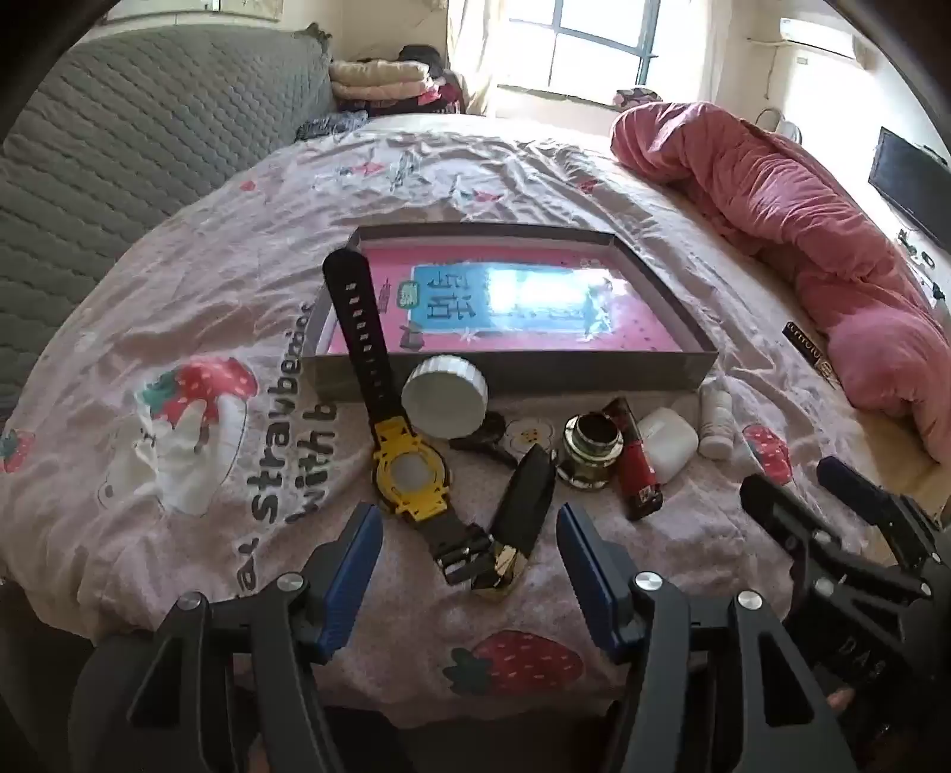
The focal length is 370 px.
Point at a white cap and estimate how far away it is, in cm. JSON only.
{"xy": [447, 393], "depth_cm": 20.4}
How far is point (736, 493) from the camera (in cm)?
19.9
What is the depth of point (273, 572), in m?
0.149
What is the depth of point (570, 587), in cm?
16.7
